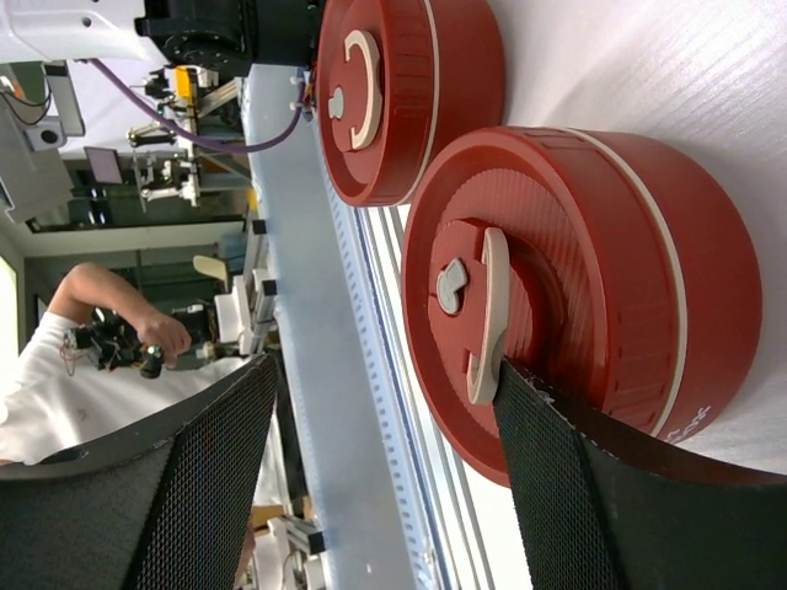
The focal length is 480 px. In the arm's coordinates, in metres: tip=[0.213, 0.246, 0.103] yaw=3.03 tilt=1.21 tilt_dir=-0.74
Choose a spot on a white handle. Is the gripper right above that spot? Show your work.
White handle: at (482, 369)
Where the gripper would land: (467, 348)
Error right in the picture ≈ 0.025 m
Error up in the picture ≈ 0.006 m (measured in the arm's xy plane; from this camera angle, the point appears below the landing spot)
Picture right, in the arm's axes = (cos(yaw), sin(yaw)) = (cos(3.03), sin(3.03)) = (-0.994, 0.111)
Picture up, in the arm's axes = (-sin(yaw), cos(yaw)) = (-0.111, -0.994)
Move = error right × picture right + error up × picture up = 0.025 × (-0.994, 0.111) + 0.006 × (-0.111, -0.994) = (-0.026, -0.003) m
New position = tip + move = (0.213, 0.246) + (-0.026, -0.003) = (0.187, 0.243) m
Distance to move = √((-0.026)² + (-0.003)²) = 0.026 m
Lined up (within 0.02 m)? 0.026 ≥ 0.02, so no
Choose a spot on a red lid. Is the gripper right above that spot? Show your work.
Red lid: at (597, 285)
Where the gripper would land: (467, 348)
Error right in the picture ≈ 0.050 m
Error up in the picture ≈ 0.035 m
Picture right, in the arm's axes = (cos(yaw), sin(yaw)) = (cos(3.03), sin(3.03)) = (-0.994, 0.111)
Picture up, in the arm's axes = (-sin(yaw), cos(yaw)) = (-0.111, -0.994)
Move = error right × picture right + error up × picture up = 0.050 × (-0.994, 0.111) + 0.035 × (-0.111, -0.994) = (-0.054, -0.029) m
New position = tip + move = (0.213, 0.246) + (-0.054, -0.029) = (0.159, 0.217) m
Distance to move = √((-0.054)² + (-0.029)²) = 0.061 m
Lined up (within 0.02 m)? 0.061 ≥ 0.02, so no
